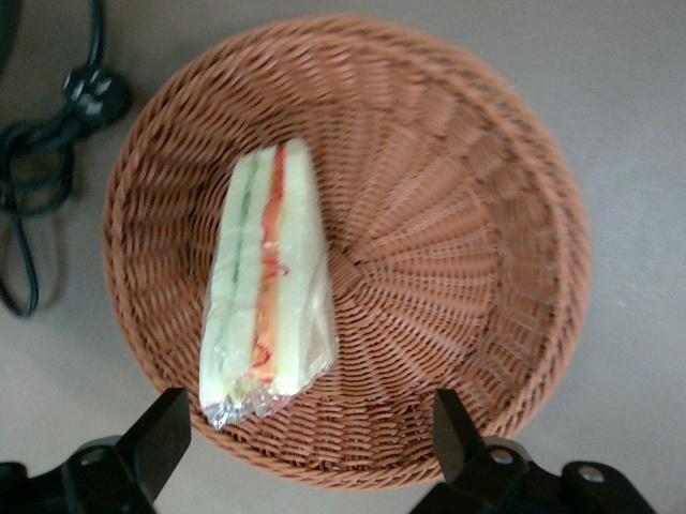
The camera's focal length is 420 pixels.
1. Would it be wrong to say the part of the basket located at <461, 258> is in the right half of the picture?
no
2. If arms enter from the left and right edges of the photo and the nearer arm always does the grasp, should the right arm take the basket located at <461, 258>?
yes
